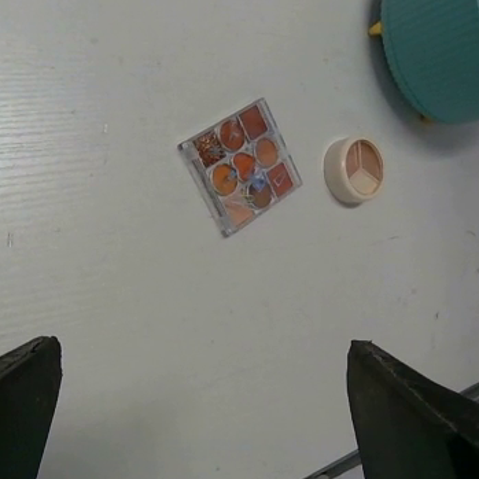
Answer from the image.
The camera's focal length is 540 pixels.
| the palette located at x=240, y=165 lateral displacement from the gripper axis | right: 1.7 centimetres |
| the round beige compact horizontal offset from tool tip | right: 10.3 centimetres |
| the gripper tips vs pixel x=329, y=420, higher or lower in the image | higher |
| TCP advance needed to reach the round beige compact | 24.5 centimetres |
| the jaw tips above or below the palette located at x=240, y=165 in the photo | below |
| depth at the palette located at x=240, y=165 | 35.3 centimetres |
